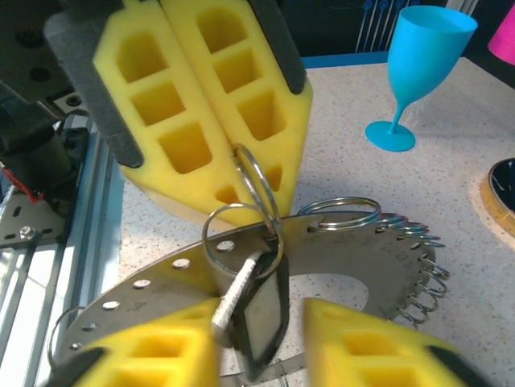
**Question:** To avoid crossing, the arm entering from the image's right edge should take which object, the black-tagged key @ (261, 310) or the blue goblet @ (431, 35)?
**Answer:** the blue goblet

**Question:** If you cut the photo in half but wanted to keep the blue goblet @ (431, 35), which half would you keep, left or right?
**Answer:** right

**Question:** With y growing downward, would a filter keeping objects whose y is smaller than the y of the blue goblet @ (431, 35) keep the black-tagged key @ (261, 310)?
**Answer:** no

